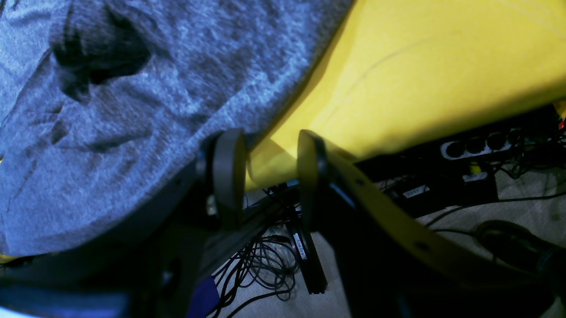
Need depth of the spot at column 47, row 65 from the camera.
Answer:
0.22 m.
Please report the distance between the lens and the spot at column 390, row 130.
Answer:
0.11 m.
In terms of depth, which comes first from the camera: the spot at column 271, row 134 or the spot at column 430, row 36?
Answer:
The spot at column 430, row 36.
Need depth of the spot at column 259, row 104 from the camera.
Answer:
0.13 m.
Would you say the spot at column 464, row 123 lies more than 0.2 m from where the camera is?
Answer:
Nope.
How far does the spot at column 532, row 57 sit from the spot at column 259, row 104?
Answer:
0.11 m.
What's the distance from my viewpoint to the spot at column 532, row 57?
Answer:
0.09 m.
